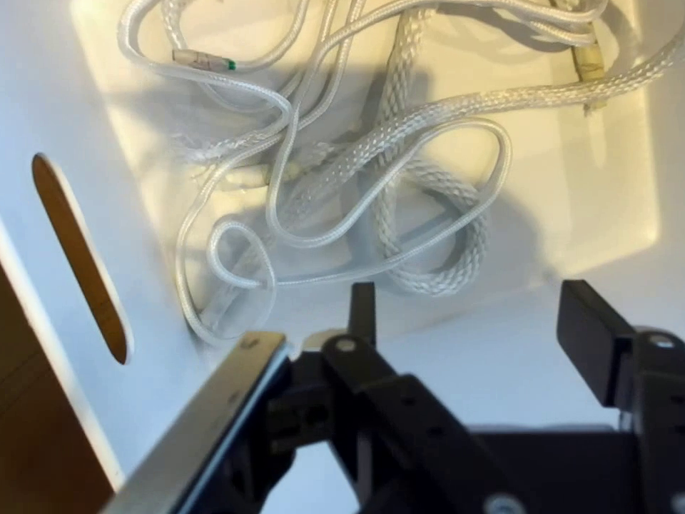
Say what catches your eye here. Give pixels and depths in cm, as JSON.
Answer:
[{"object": "beige wrap", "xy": [198, 61], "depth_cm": 32.3}]

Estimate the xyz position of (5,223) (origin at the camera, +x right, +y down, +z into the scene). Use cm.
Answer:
(-11.4, -1.1, 18.6)

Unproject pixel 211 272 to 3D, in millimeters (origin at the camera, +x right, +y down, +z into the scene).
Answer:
(-88, 10, 360)

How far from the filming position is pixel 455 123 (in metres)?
0.352

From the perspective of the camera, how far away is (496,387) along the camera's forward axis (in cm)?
34.0

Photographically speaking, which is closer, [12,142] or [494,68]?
[12,142]

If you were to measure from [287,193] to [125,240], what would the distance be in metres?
0.104

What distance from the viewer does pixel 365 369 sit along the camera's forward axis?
0.110 meters

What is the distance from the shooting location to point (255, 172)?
34.7 centimetres

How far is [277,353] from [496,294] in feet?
0.986

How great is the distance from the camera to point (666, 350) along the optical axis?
125 millimetres

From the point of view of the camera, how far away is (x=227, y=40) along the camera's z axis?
0.324 m

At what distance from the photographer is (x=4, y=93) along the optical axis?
21.7cm

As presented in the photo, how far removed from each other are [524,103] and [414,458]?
0.324 meters

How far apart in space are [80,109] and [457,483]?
28.8 cm

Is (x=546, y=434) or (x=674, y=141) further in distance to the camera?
(x=674, y=141)

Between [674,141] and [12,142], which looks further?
[674,141]

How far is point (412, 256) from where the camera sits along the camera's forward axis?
371 millimetres
